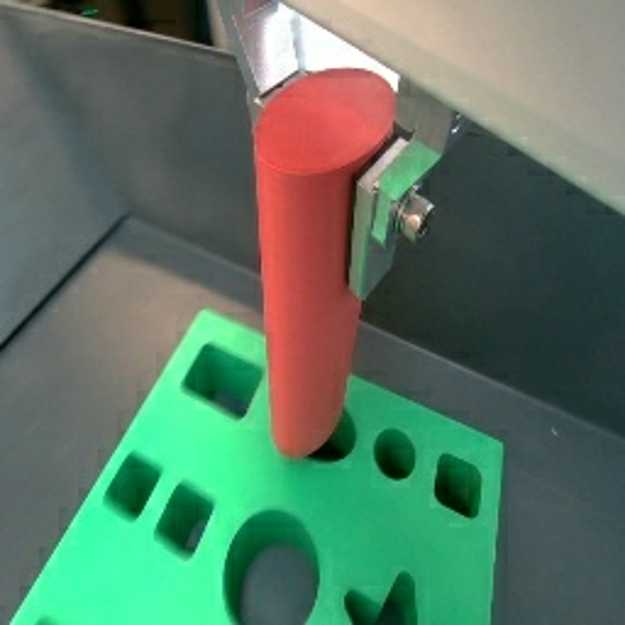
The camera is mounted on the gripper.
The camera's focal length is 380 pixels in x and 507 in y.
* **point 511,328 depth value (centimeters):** 30.5
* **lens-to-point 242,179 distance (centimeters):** 36.1
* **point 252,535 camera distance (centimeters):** 23.9
